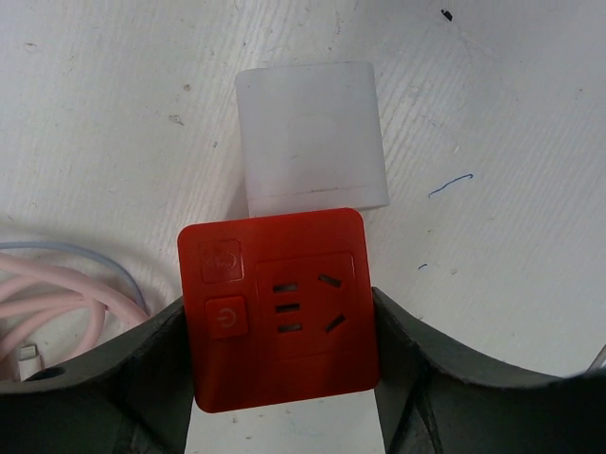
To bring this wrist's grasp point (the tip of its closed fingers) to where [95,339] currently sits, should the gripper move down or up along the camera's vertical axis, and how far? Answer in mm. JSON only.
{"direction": "down", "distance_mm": 27}

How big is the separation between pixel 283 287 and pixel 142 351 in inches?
1.71

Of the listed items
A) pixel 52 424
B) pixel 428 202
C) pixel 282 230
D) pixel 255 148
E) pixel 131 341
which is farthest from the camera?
pixel 428 202

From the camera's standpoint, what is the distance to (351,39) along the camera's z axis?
0.527ft

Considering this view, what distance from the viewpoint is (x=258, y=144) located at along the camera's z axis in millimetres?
136

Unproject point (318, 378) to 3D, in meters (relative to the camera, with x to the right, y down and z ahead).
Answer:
(0.003, 0.045, 0.112)

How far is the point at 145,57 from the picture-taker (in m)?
0.158

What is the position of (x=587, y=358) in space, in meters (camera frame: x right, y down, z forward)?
(0.167, 0.077, 0.219)

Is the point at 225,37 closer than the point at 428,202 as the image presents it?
Yes

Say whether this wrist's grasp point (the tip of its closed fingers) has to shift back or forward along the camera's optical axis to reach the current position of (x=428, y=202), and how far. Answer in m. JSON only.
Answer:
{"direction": "forward", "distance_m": 0.036}

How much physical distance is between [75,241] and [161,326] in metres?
0.116

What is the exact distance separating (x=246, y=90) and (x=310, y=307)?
0.270 feet

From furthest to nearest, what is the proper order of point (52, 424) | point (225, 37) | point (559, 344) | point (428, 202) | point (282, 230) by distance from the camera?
point (559, 344) > point (428, 202) > point (225, 37) > point (282, 230) > point (52, 424)

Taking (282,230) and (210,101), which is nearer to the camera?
(282,230)

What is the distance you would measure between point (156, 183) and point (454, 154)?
0.471 ft

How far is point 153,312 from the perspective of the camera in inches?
7.59

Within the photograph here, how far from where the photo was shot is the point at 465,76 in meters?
0.168

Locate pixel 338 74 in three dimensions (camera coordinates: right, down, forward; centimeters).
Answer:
(1.1, -5.7, 13.5)

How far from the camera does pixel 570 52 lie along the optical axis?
0.168 m

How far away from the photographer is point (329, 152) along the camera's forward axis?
137 mm

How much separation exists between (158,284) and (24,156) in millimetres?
84

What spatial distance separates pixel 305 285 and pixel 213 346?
0.032m

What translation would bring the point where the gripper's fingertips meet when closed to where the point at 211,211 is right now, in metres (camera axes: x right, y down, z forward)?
(-0.039, -0.033, 0.031)

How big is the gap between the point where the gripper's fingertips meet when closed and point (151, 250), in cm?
8.0

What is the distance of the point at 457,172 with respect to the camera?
0.181 m

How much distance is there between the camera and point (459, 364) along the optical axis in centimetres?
7.3

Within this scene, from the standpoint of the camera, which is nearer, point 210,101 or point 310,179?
point 310,179
